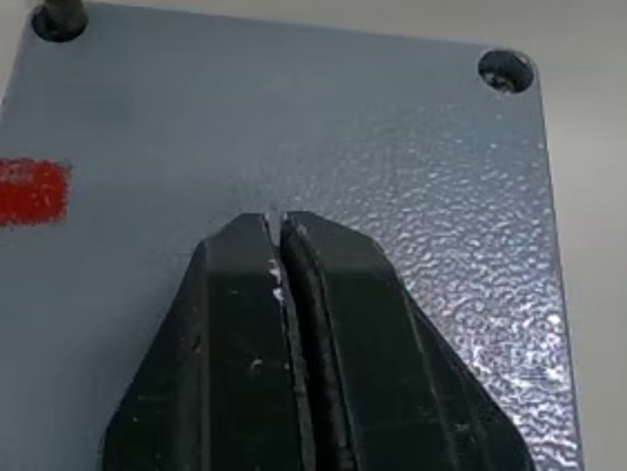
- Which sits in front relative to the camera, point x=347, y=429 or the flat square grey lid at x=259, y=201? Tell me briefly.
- Closer: point x=347, y=429
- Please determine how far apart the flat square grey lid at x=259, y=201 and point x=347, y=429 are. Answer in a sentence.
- I get 46 mm.
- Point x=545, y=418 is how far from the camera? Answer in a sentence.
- Its depth is about 97 mm.
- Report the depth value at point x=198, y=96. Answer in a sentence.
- Its depth is about 110 mm.
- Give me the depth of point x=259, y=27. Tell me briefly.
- Approximately 117 mm.
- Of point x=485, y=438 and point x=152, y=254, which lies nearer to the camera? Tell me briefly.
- point x=485, y=438
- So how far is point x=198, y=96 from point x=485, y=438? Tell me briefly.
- approx 60 mm
